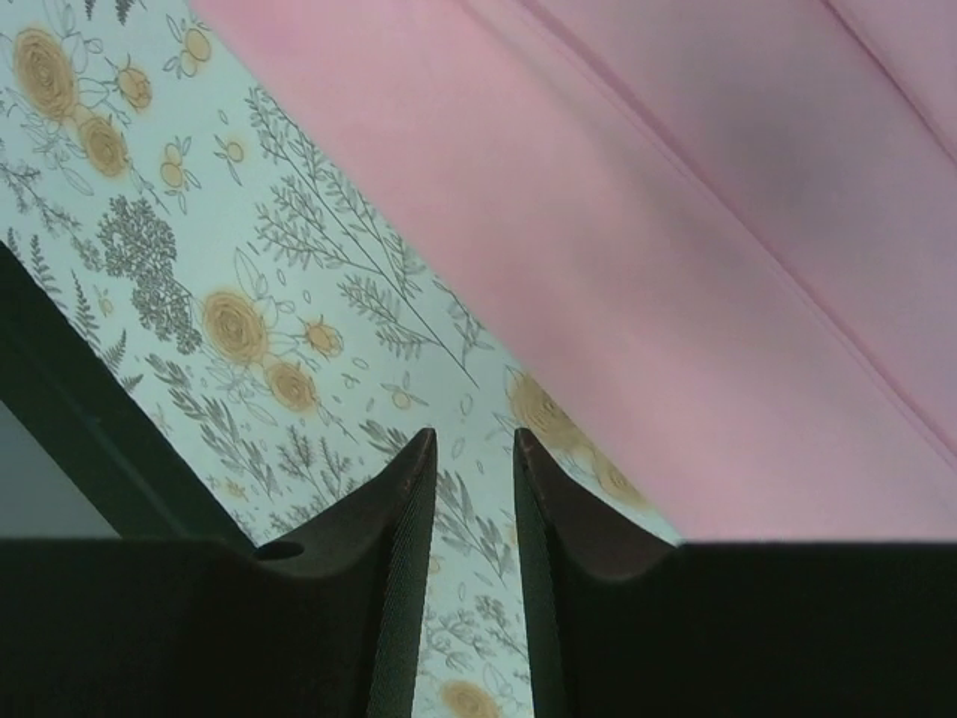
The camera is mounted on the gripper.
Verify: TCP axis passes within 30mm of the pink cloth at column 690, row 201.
No.

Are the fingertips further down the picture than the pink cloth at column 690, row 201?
Yes.

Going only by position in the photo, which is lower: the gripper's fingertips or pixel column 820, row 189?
The gripper's fingertips.

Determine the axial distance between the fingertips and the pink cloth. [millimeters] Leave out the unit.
88

